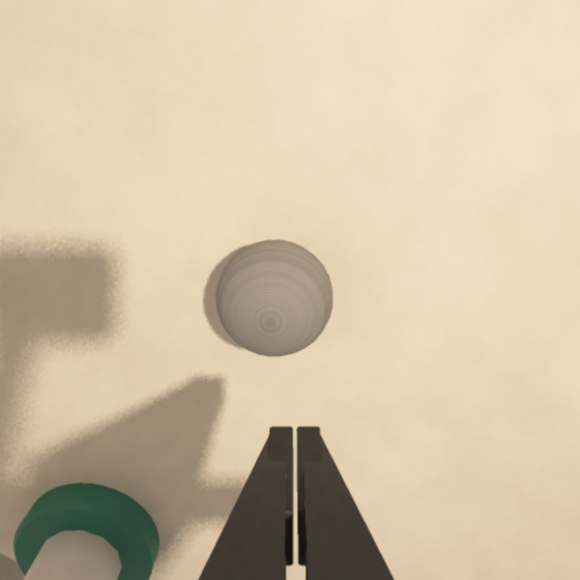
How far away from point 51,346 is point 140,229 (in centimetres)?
9.1

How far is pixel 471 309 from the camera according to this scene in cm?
27.8

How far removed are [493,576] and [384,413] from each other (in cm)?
15.2

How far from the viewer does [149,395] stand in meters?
0.305

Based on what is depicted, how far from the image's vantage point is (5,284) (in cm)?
28.3

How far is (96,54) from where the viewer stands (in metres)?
0.239

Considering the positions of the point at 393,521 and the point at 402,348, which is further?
the point at 393,521

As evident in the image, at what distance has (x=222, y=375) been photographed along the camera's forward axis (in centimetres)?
29.9

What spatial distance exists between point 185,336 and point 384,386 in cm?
11.8

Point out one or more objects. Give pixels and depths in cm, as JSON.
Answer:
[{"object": "ball", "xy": [274, 297], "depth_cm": 22.1}]

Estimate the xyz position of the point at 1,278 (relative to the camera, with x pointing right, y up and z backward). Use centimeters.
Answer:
(-15.8, 0.7, -28.2)

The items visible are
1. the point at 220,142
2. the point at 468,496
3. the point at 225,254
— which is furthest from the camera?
the point at 468,496

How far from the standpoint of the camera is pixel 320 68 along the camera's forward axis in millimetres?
238

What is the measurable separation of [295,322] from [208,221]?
79 millimetres

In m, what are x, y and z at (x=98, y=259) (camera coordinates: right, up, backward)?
(-0.103, 0.016, -0.276)

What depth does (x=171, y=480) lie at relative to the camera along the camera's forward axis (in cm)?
32.7

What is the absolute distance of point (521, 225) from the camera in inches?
10.27
